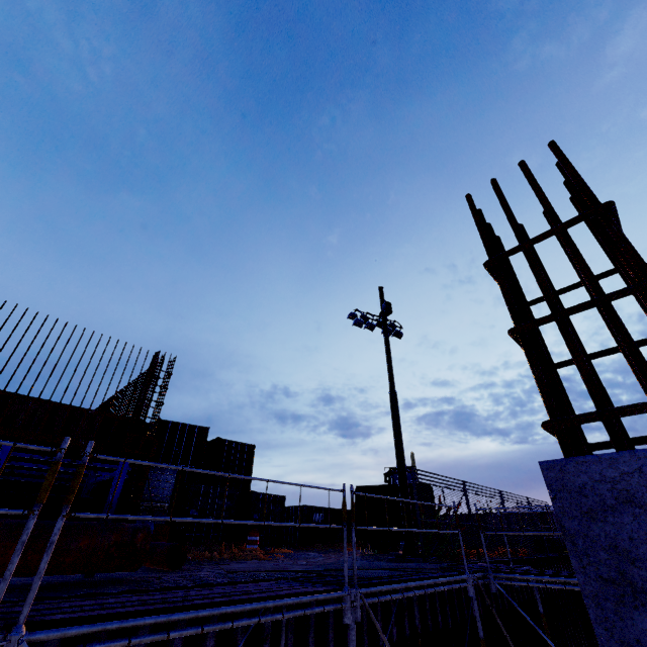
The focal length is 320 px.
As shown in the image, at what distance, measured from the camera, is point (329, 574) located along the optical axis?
619 centimetres

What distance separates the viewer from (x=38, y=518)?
5.48 m

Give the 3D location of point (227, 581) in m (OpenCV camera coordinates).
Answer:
(-1.53, 4.15, 5.20)

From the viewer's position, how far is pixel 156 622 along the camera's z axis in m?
3.03

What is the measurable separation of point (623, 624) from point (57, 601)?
16.2ft

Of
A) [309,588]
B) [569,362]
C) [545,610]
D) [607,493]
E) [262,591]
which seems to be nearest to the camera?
[607,493]

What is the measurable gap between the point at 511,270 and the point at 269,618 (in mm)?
4517

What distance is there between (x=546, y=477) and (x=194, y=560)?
10382mm

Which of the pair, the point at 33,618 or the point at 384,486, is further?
the point at 384,486

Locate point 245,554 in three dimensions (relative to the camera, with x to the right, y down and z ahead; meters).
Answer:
(-2.59, 7.64, 10.70)

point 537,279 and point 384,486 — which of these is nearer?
point 537,279

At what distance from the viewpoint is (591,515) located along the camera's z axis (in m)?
0.96

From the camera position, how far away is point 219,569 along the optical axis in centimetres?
718

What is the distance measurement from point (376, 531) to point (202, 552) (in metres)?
8.56

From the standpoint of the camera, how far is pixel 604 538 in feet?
3.04

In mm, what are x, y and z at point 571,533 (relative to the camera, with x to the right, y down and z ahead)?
(750, 634, 978)

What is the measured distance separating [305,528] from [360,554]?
28.2ft

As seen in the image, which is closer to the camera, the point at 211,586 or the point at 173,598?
the point at 173,598

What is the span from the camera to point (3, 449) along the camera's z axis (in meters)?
5.36

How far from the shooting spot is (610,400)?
1.43m

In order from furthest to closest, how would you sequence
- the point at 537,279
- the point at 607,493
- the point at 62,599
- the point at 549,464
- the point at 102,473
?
the point at 102,473
the point at 62,599
the point at 537,279
the point at 549,464
the point at 607,493

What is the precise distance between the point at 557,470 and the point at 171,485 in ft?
45.3

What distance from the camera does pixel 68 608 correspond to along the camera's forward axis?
124 inches
